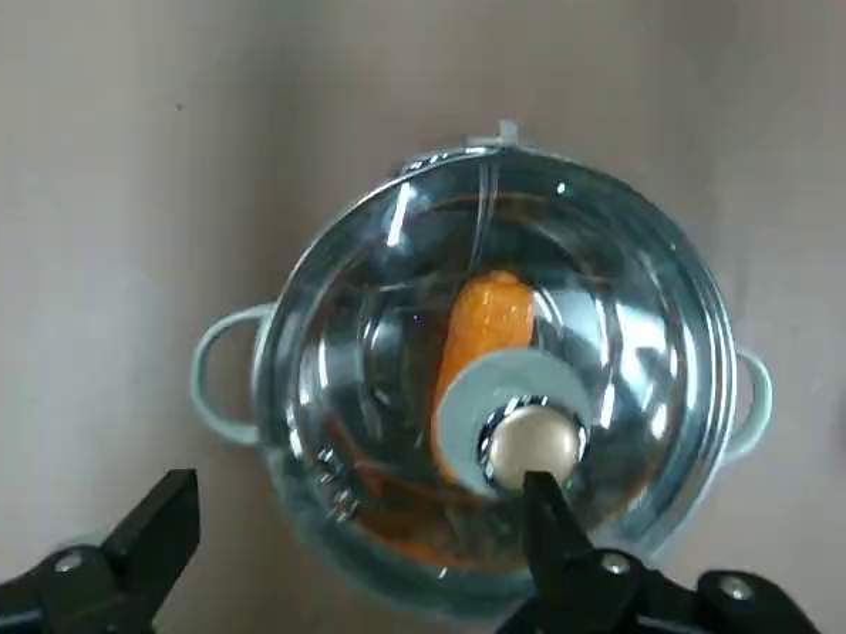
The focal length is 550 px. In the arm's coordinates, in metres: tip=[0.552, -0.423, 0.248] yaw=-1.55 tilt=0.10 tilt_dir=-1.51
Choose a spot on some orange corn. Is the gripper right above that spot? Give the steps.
Orange corn: pixel (485, 324)
Going straight down, the gripper lands at: (356, 352)
Gap right in the picture ≈ 0.075 m
Gap up in the picture ≈ 0.015 m
Picture right, in the arm's axes = (cos(yaw), sin(yaw)) = (cos(-1.55), sin(-1.55)) = (0.021, -1.000)
Picture up, in the arm's axes = (-sin(yaw), cos(yaw)) = (1.000, 0.021)
Move = gap right × picture right + gap up × picture up = 0.075 × (0.021, -1.000) + 0.015 × (1.000, 0.021) = (0.017, -0.075) m
Goal = tip + move = (0.552, -0.423) + (0.017, -0.075) = (0.569, -0.498) m
Length of the move = √(0.017² + (-0.075)²) = 0.077 m
Lined up (within 0.02 m)? 0.077 ≥ 0.02, so no
